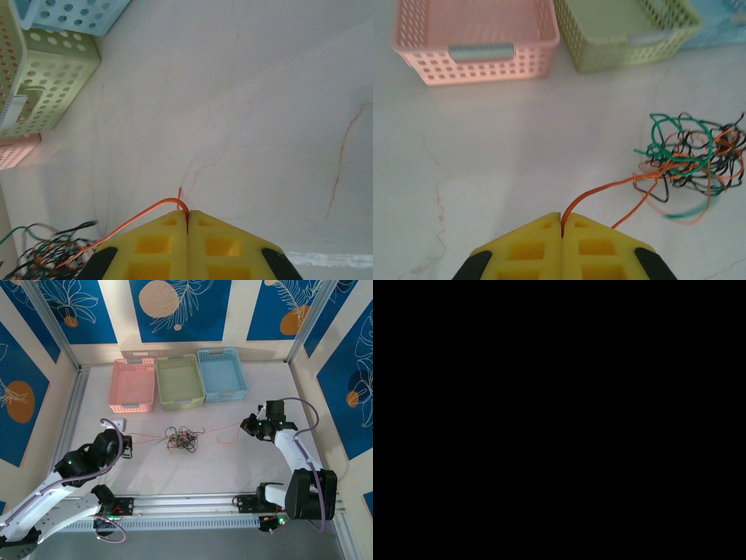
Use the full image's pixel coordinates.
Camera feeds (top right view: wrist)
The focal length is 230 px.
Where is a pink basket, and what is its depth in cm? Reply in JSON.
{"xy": [475, 38], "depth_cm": 39.2}
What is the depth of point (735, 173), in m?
0.349
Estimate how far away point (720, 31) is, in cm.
42.4
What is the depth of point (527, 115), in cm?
34.9
